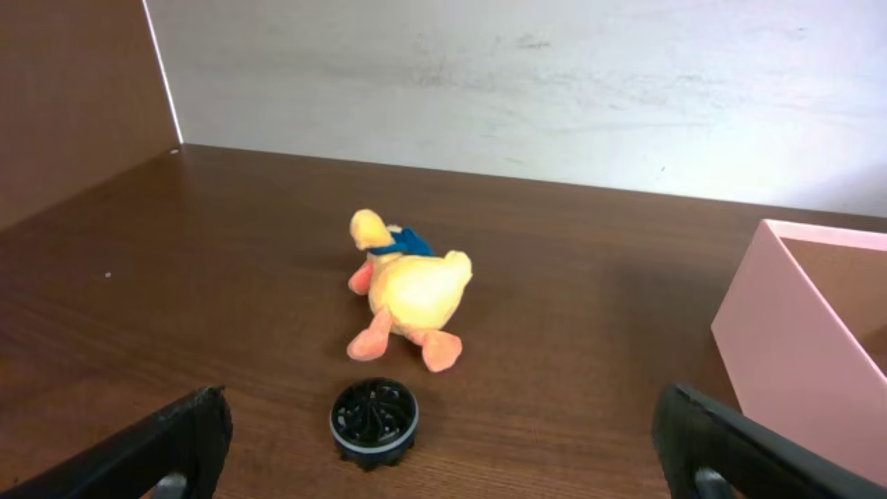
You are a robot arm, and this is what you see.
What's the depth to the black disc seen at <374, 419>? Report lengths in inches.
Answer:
About 10.2 inches
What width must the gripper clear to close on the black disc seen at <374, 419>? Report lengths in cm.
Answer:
About 5.0 centimetres
